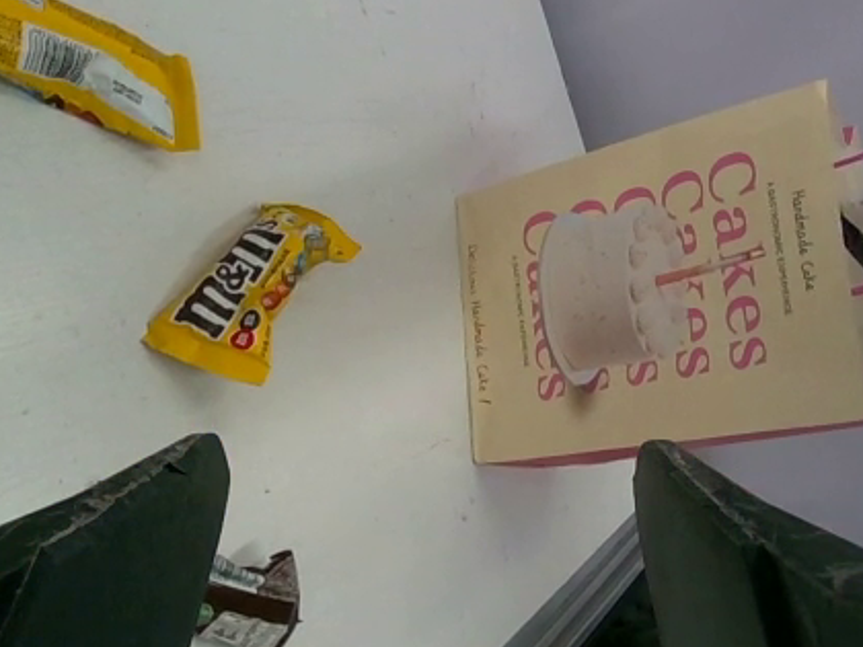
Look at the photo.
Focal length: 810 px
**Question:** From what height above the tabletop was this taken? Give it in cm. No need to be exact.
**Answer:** It's 37 cm up.

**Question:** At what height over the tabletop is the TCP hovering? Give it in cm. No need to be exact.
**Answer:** I'd estimate 27 cm.

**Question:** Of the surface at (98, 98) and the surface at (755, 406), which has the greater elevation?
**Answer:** The surface at (755, 406) is higher.

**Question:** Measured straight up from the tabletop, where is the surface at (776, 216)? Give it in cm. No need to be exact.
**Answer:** Its height is 23 cm.

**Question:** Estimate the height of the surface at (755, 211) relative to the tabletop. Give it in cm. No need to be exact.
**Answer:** Its height is 22 cm.

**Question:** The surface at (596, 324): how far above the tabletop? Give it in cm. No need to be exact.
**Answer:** It's 11 cm up.

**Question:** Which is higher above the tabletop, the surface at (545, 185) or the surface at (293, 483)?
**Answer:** The surface at (545, 185) is higher.

